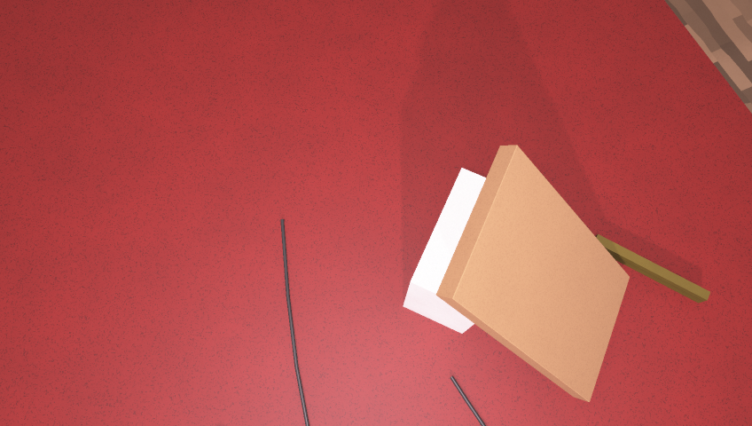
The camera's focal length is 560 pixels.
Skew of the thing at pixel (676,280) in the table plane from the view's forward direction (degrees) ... 61 deg
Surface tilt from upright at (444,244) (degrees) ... 90 deg
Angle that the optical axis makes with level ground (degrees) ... 71 deg
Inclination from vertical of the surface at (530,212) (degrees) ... 45 deg
